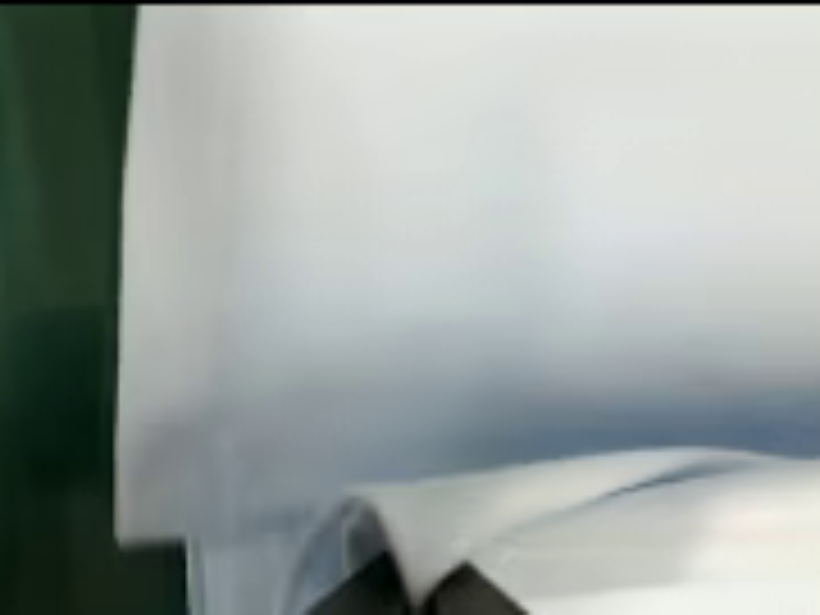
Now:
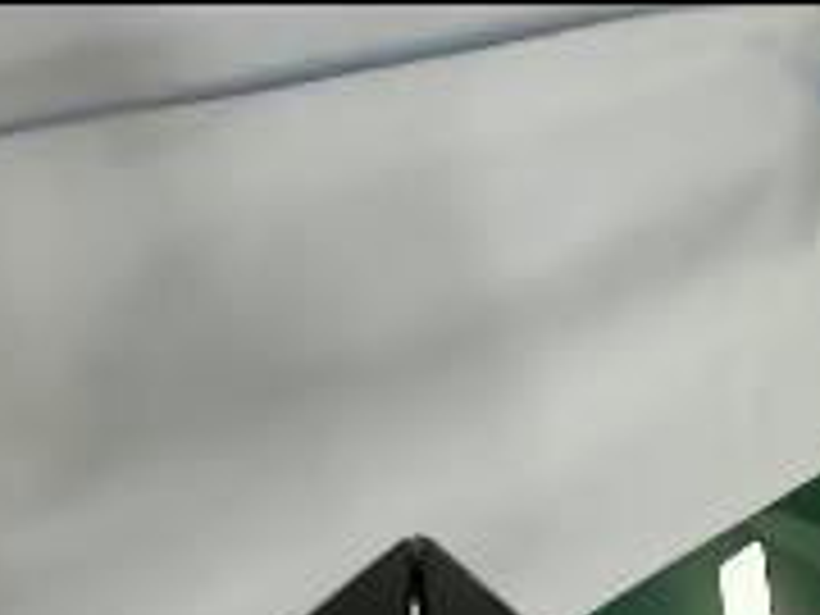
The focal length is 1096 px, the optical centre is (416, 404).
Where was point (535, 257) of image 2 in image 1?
out of view
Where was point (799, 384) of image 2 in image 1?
out of view
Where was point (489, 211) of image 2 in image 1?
out of view
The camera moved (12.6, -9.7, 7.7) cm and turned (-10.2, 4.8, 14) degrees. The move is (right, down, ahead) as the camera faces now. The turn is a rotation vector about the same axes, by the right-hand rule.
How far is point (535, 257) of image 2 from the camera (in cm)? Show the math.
Match in image 1: out of view, so can't triangulate
Depth by eye ≈ 29.8 cm
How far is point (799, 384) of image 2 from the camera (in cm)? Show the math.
Match in image 1: out of view, so can't triangulate
Depth by eye ≈ 35.8 cm
